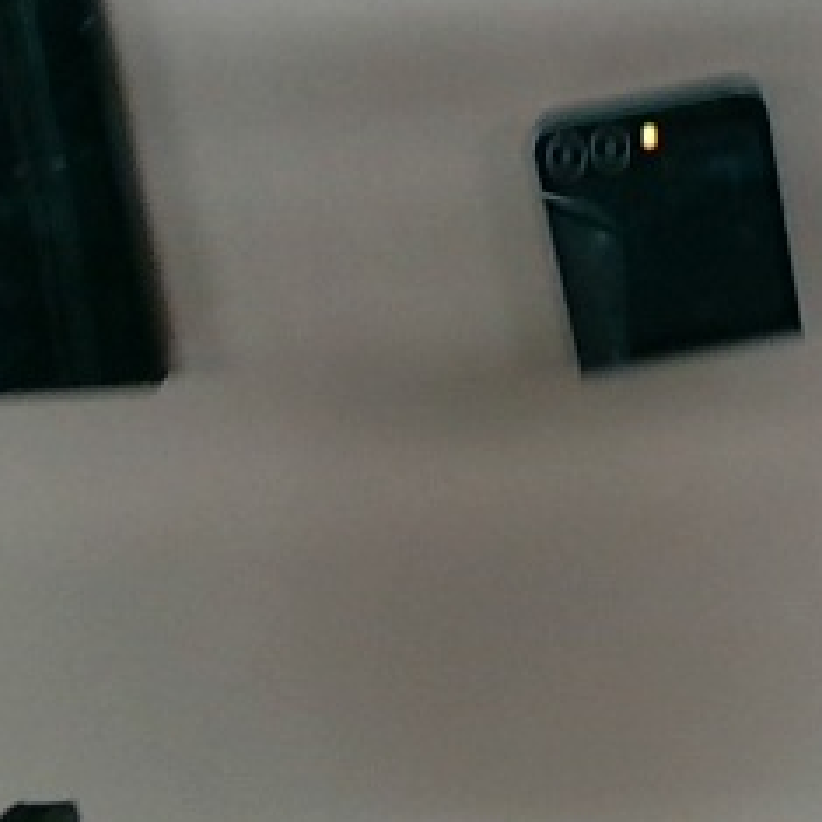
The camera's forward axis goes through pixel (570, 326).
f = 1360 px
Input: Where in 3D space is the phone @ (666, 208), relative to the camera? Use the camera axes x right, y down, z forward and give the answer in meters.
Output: (0.029, -0.036, 0.413)
